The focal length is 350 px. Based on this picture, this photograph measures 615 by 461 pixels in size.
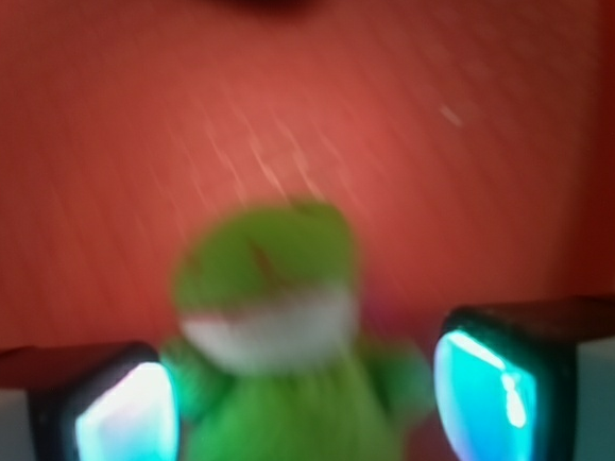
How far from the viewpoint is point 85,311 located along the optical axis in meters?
0.083

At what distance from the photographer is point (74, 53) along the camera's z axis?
85 mm

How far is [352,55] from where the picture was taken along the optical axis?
90mm

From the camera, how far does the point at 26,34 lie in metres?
0.084

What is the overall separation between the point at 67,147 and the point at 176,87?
0.031 meters

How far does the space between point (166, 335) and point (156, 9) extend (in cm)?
8.3

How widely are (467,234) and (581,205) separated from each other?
0.035m

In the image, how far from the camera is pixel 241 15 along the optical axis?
8.8 cm

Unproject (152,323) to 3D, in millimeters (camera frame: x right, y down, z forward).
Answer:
(-38, 23, 83)

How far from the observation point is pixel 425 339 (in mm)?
83

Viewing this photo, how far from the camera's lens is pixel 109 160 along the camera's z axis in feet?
0.278

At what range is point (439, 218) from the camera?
89 mm

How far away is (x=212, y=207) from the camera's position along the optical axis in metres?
0.086

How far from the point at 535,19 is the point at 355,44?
0.054 metres

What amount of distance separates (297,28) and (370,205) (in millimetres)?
49

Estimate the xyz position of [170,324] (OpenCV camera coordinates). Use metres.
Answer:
(-0.033, 0.023, 0.084)

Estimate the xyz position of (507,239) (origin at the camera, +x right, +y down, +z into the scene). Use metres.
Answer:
(0.052, 0.002, 0.090)

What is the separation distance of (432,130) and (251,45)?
0.051 m
